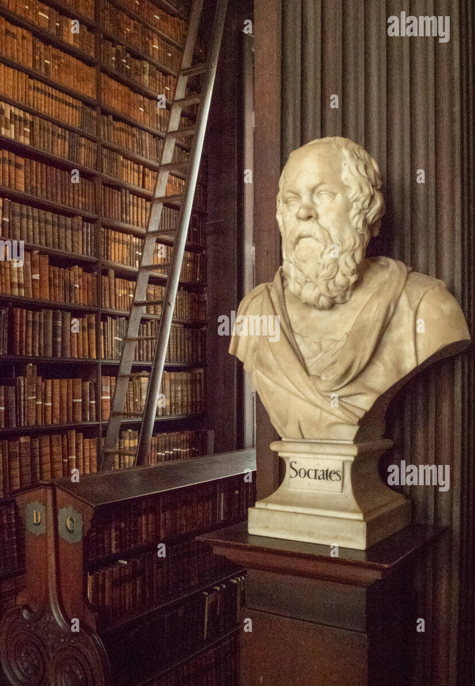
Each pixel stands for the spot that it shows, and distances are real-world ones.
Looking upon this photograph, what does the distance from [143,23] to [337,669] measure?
13.2 feet

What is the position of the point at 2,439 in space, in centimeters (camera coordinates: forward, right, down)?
(330, -119, 49)

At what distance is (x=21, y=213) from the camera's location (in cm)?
332

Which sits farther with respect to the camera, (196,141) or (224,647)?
(196,141)

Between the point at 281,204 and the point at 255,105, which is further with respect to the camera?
the point at 255,105

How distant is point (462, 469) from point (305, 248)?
730 mm

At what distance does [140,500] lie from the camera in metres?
2.64

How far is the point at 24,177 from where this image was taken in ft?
11.0

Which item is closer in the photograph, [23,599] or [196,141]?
[23,599]

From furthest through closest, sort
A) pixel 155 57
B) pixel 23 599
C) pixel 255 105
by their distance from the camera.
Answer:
pixel 155 57, pixel 23 599, pixel 255 105

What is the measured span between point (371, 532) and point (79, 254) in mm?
2689

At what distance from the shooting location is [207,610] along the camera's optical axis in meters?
2.89

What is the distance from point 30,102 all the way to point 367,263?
2499 millimetres

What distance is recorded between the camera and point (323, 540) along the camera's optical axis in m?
1.45

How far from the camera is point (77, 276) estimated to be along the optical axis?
3.66 meters

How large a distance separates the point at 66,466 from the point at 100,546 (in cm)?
110

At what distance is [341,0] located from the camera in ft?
6.13

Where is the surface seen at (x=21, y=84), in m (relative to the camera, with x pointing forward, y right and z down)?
(3.33, -1.09, -1.31)

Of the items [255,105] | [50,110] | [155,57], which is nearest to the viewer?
[255,105]

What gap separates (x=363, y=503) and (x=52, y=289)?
2.50 meters

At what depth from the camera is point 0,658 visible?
8.24 feet

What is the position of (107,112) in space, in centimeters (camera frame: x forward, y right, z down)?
(396, -78, -139)

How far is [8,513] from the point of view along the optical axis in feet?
10.2
